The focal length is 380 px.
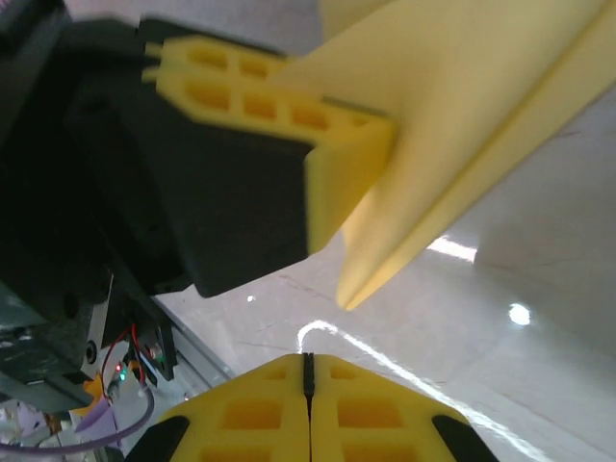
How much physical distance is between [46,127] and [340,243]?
0.10 metres

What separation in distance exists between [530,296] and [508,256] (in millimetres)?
11

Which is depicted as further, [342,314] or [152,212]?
[342,314]

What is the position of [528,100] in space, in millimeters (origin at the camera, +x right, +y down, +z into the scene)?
(49, -29, 82)

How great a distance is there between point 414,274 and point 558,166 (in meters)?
0.05

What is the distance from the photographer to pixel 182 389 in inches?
13.59

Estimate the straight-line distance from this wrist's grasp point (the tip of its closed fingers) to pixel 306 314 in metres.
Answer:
0.08

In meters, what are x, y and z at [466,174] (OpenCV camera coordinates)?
(0.042, -0.015, 0.097)

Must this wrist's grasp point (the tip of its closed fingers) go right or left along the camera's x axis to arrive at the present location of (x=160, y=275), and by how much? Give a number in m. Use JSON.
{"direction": "left", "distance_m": 0.042}

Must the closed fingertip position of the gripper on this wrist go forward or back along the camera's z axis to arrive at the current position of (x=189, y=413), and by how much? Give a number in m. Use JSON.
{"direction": "back", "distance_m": 0.029}

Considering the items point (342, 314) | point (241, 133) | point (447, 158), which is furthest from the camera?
point (342, 314)

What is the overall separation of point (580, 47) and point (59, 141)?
0.347 ft

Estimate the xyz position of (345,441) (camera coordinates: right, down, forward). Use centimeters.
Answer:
(0.6, 3.1, 5.6)

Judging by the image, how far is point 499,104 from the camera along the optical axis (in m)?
0.09

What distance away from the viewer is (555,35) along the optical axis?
75mm

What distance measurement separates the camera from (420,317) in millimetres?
122

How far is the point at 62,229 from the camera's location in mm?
75

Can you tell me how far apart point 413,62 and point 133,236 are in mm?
84

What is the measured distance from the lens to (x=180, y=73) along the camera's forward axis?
0.08 m

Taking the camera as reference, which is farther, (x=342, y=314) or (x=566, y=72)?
(x=342, y=314)

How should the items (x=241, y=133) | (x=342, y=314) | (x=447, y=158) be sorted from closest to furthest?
(x=241, y=133) < (x=447, y=158) < (x=342, y=314)

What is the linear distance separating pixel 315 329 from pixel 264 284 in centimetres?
3.7

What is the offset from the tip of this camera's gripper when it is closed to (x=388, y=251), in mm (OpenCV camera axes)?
(24, -29, 21)

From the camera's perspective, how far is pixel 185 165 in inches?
2.88

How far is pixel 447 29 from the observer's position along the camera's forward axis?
90 millimetres

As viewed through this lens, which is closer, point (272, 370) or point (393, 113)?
point (272, 370)

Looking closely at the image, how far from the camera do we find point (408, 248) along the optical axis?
0.11 m
